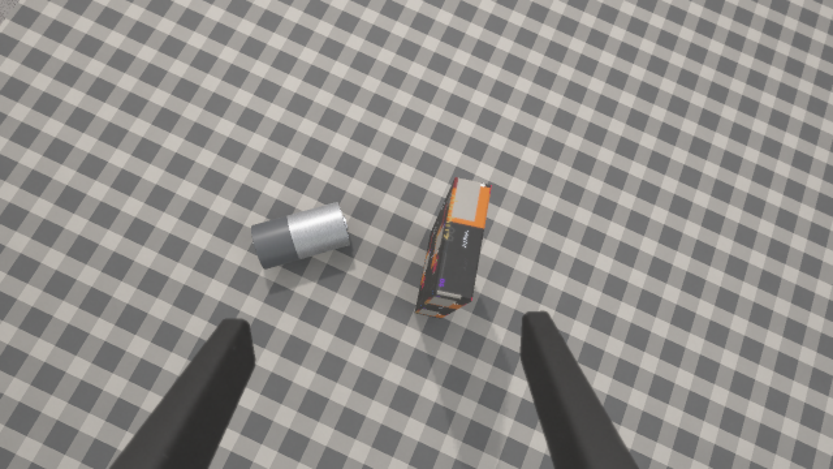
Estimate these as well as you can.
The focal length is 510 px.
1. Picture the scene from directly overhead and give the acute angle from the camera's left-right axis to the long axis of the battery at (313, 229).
18 degrees
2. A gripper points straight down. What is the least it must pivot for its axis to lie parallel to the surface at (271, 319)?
90 degrees
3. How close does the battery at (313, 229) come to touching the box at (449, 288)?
0.04 metres
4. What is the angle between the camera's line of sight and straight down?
14 degrees
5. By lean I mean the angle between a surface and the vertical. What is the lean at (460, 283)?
90 degrees
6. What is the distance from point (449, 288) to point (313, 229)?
0.11 metres
